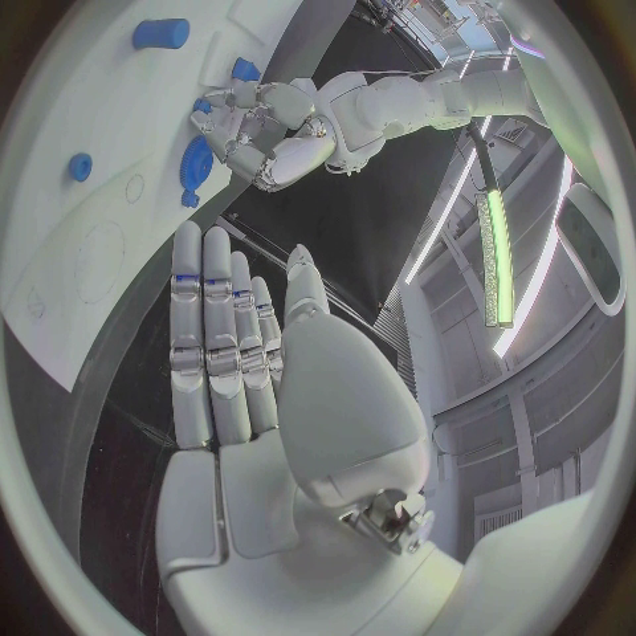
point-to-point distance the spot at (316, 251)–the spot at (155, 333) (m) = 0.985
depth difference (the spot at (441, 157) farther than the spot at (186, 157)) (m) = 0.783
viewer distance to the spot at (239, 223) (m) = 0.956
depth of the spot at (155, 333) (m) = 0.598
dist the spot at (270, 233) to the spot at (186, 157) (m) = 0.942
